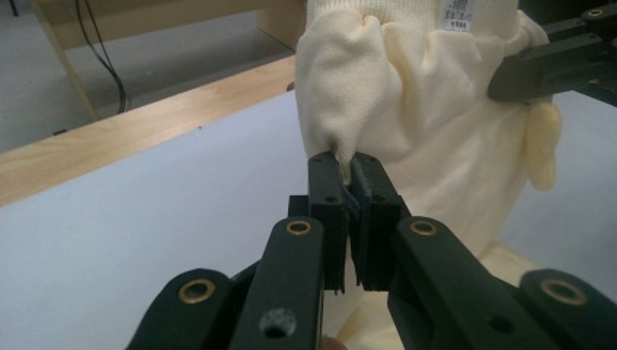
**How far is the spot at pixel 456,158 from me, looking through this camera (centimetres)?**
14.7 cm

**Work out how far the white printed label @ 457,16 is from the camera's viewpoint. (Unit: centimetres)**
13.1 cm

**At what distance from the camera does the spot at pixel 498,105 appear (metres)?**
0.152 m

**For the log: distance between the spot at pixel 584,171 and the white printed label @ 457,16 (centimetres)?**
26.0 cm

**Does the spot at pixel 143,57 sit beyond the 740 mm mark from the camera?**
yes

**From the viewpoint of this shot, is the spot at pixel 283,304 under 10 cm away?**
yes

